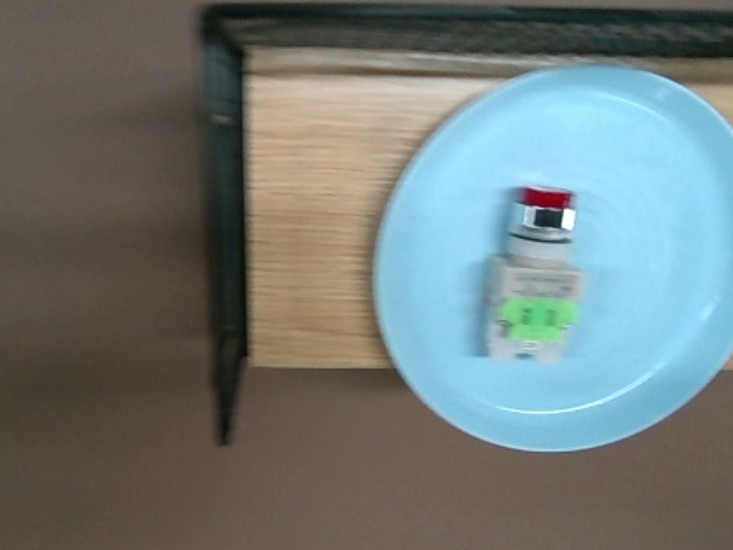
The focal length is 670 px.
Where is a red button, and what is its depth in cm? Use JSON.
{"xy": [538, 294], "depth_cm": 29.9}
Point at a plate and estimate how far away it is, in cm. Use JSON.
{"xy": [656, 348], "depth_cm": 33.7}
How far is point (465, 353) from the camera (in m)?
0.335
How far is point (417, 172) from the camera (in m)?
0.304
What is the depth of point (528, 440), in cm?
34.4
